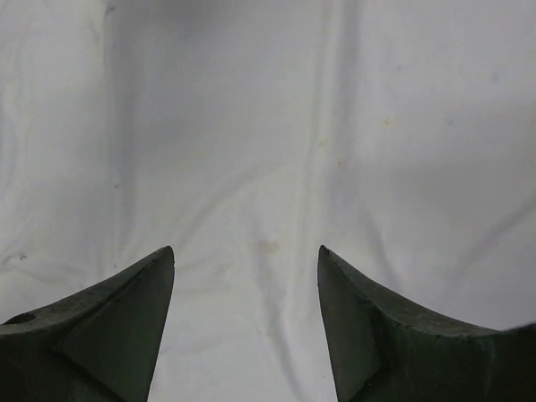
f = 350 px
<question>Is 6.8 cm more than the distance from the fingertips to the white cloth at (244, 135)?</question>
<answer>No</answer>
